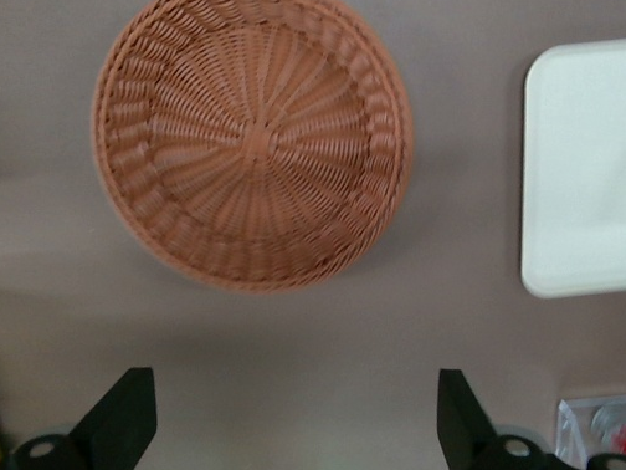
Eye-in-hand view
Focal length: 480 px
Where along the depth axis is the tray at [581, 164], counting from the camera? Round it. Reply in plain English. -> The tray at [581, 164] appears at a camera distance of 0.49 m.
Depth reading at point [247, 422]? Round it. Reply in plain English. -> Seen from the camera, point [247, 422] lies at a depth of 0.61 m.
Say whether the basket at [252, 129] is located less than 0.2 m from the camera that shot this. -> No
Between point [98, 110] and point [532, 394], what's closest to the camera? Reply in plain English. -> Looking at point [98, 110] and point [532, 394], what sits nearer the lens is point [98, 110].
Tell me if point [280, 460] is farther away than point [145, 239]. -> Yes
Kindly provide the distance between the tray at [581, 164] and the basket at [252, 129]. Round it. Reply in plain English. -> The straight-line distance between the tray at [581, 164] and the basket at [252, 129] is 0.34 m.
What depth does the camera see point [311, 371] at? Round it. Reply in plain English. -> The distance between the lens and point [311, 371] is 0.58 m.
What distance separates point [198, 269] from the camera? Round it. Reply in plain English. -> Point [198, 269] has a depth from the camera of 0.49 m.
